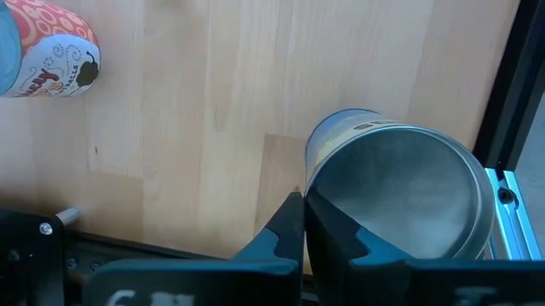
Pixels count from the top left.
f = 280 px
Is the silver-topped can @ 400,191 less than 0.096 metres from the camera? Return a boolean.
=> False
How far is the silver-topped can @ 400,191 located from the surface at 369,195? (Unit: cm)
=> The straight-line distance between the silver-topped can @ 400,191 and the surface at 369,195 is 1.4 centimetres.
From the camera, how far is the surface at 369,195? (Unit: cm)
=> The camera sees the surface at 369,195 at a depth of 12.7 centimetres.
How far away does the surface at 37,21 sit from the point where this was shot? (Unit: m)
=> From the lens, the surface at 37,21 is about 0.154 metres away.
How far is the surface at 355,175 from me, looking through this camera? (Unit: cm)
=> The camera is separated from the surface at 355,175 by 12.6 centimetres.
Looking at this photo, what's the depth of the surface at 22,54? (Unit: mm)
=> Relative to the camera, the surface at 22,54 sits at a depth of 146 millimetres.
